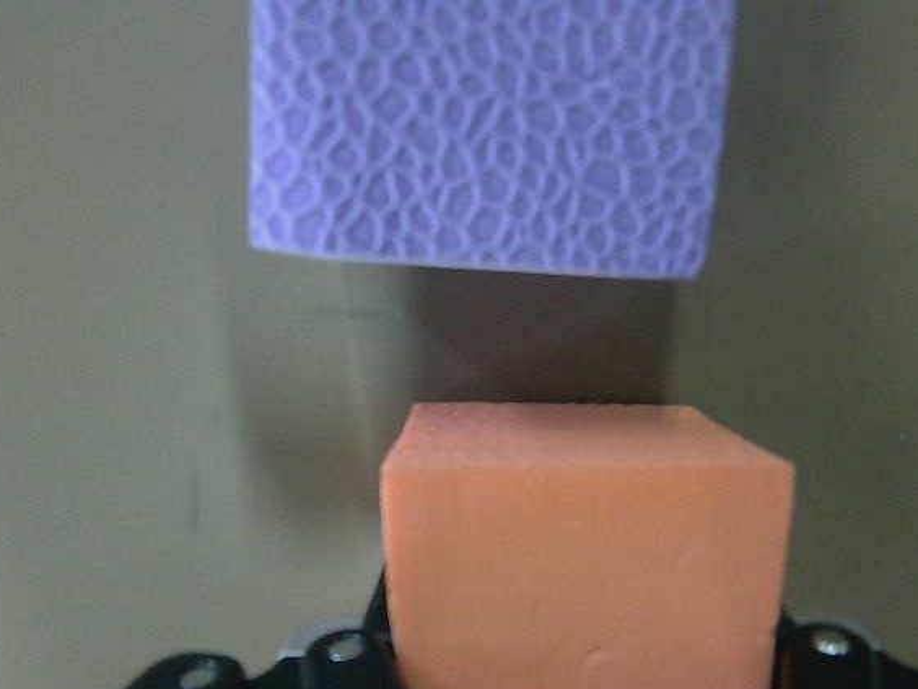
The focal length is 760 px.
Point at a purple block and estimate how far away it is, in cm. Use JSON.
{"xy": [472, 134], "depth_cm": 9.5}
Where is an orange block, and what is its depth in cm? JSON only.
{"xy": [588, 552], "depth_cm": 10.6}
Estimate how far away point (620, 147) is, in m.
0.097
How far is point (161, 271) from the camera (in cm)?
15.9
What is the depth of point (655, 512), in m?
0.106
